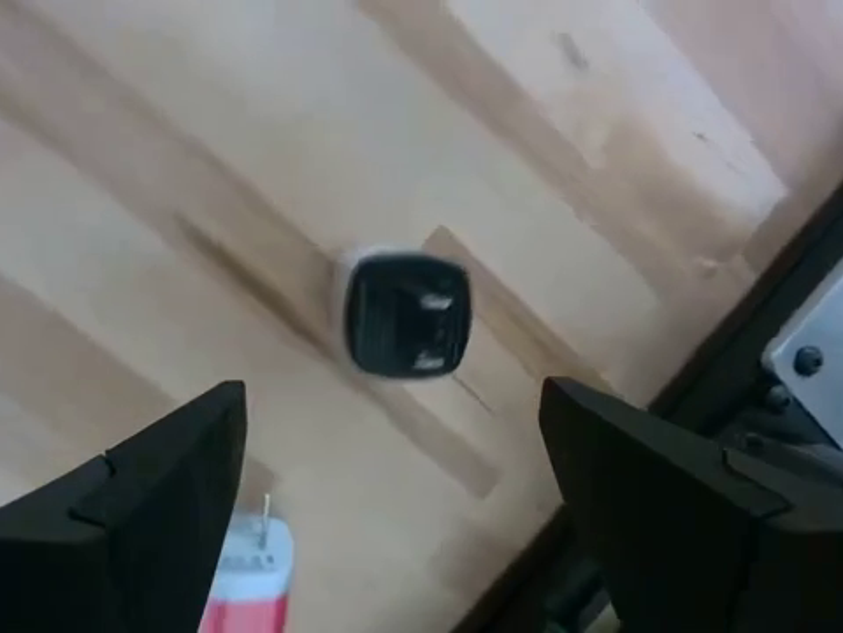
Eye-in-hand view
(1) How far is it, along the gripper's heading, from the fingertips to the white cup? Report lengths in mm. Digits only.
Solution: 29
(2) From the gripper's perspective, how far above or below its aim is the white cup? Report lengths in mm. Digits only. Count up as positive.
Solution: 9
